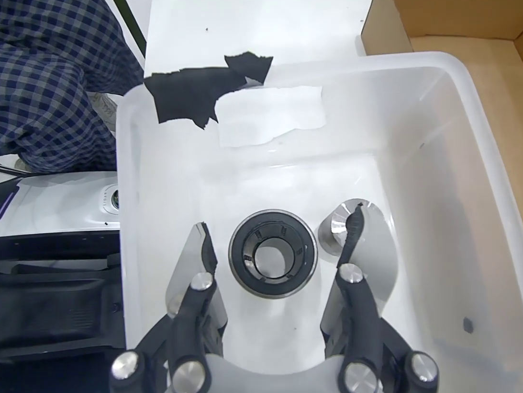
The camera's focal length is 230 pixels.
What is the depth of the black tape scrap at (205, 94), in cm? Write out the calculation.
True size ≈ 6.3 cm
Endpoints: (155, 107), (264, 80)
Apparent size = sqrt((264 - 155)^2 + (107 - 80)^2) = 112 px
Distance = focal length * true size / apparent size = 230 * 6.3 / 112 = 12.9 cm
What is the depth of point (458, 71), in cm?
12.4
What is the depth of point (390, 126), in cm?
18.2
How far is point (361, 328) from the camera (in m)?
0.070
